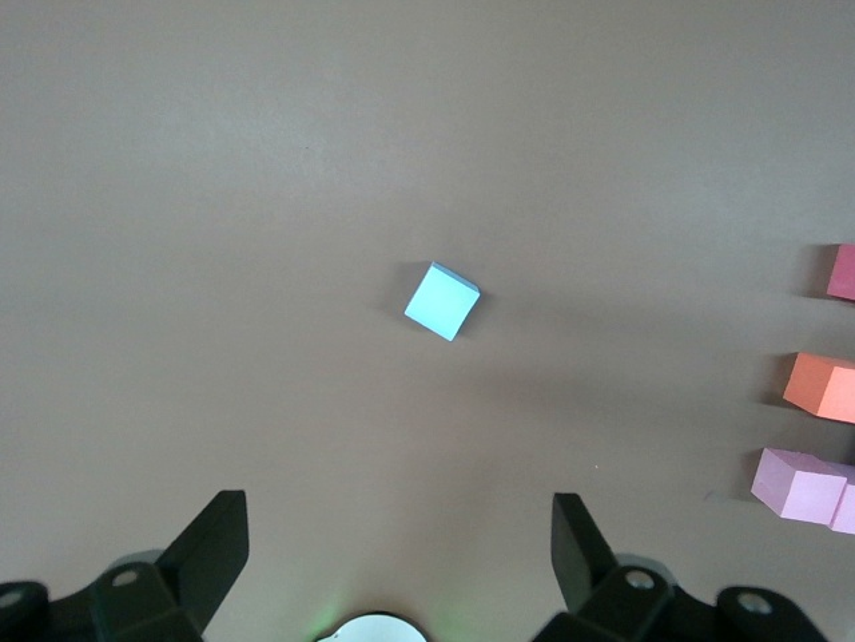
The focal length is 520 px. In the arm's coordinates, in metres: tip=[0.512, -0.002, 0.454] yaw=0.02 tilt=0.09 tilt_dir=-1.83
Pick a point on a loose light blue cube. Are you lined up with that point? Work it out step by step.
Loose light blue cube: at (444, 300)
Spot straight below the gripper: (431, 320)
Gap right in the picture ≈ 0.014 m
Gap up in the picture ≈ 0.022 m
Picture right, in the arm's axes = (cos(yaw), sin(yaw)) = (cos(0.02), sin(0.02)) = (1.000, 0.020)
Picture up, in the arm's axes = (-sin(yaw), cos(yaw)) = (-0.020, 1.000)
Move = gap right · picture right + gap up · picture up = 0.014 · (1.000, 0.020) + 0.022 · (-0.020, 1.000) = (0.014, 0.022) m
Target = tip + move = (0.512, -0.002) + (0.014, 0.022) = (0.526, 0.020) m
Distance to move = √(0.014² + 0.022²) = 0.026 m
Lined up (within 0.02 m)? 0.026 ≥ 0.02, so no
